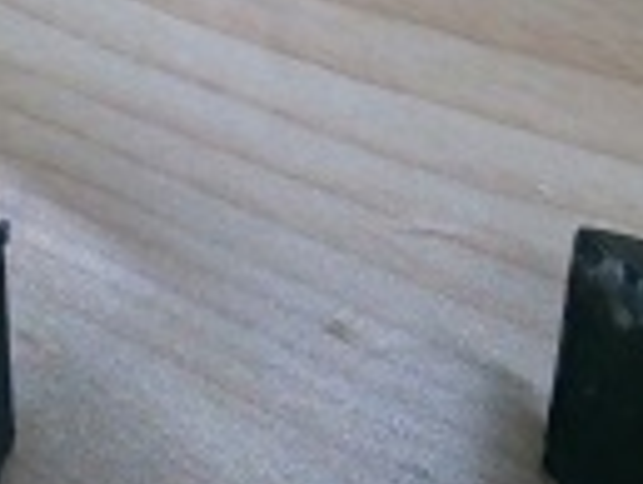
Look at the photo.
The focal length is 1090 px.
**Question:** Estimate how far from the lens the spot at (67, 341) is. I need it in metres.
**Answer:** Around 0.11 metres.

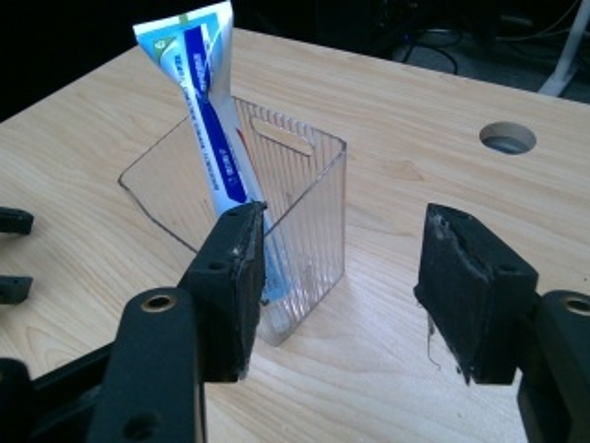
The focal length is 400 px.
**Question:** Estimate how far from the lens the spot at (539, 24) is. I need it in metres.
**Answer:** Around 1.72 metres.

